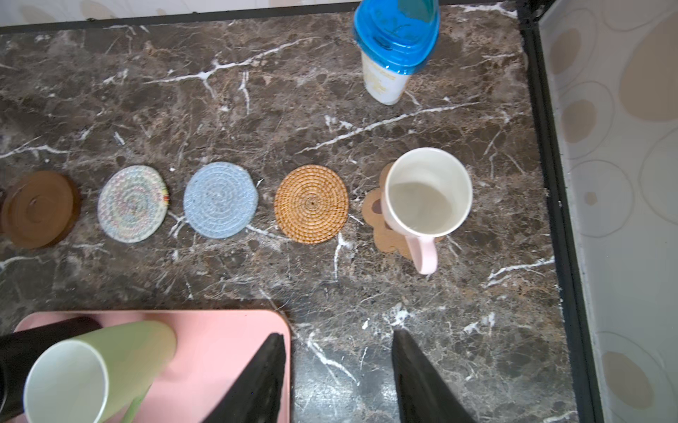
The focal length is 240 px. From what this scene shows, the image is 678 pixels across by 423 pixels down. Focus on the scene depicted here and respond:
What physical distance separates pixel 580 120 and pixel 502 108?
12.1cm

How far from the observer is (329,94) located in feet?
1.200

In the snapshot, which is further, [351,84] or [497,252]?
[351,84]

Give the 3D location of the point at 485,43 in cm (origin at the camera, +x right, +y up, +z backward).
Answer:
(22.6, 23.8, -36.3)

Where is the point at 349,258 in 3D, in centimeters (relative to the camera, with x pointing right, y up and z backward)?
(1.7, -6.2, -32.8)

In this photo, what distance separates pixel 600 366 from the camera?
1.089 ft

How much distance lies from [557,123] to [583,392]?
36.3 cm

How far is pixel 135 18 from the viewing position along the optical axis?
1.397 ft

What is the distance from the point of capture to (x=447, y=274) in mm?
319

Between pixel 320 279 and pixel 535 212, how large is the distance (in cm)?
30.5

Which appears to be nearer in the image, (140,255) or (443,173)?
(443,173)

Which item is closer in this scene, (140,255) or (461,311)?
(461,311)

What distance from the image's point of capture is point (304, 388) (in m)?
0.307

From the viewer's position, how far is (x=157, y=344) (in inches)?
11.23

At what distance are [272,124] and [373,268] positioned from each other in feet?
0.818

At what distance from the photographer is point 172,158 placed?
362mm

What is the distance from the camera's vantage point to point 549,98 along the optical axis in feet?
1.277

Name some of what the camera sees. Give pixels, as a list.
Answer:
- white-pink mug (427,192)
- paw-shaped coaster (385,234)
